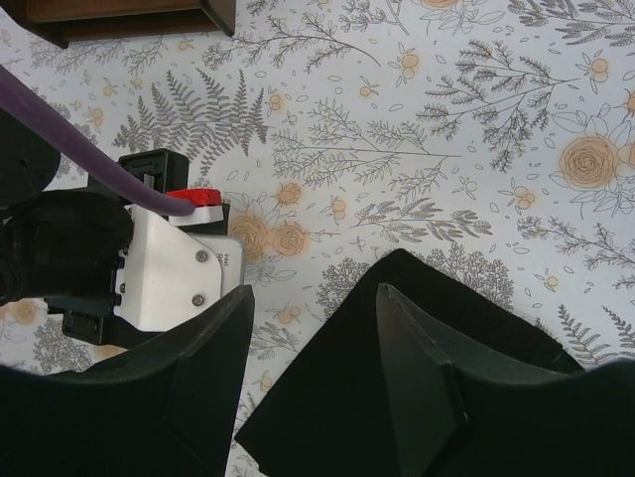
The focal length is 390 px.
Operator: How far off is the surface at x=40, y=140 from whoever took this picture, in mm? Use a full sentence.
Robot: From the viewpoint of this photo, the surface at x=40, y=140 is 137 millimeters away.
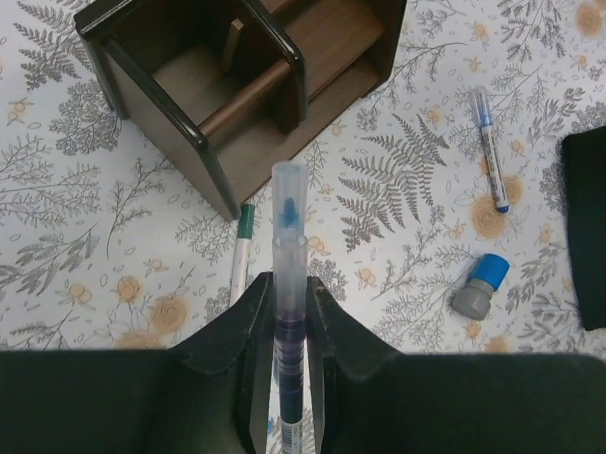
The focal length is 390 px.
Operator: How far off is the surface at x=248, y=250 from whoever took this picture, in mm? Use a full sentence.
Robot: From the viewpoint of this photo, the surface at x=248, y=250 is 344 millimeters away.
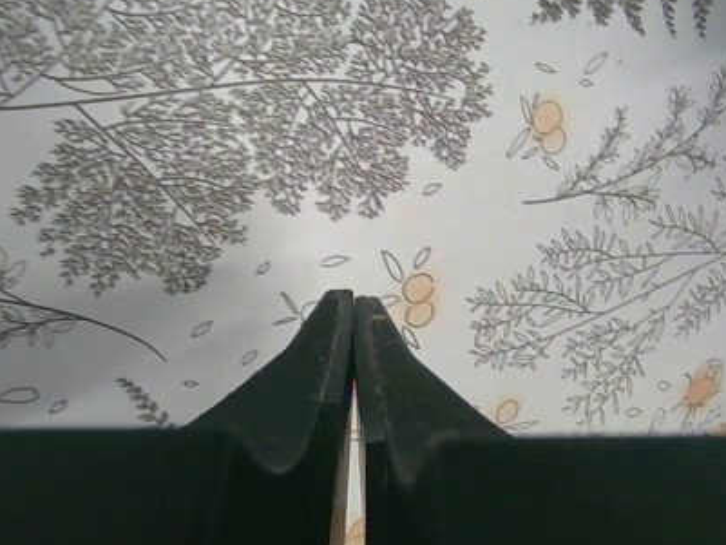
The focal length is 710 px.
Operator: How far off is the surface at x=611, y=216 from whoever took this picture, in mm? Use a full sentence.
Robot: From the viewpoint of this photo, the surface at x=611, y=216 is 223 millimeters away.
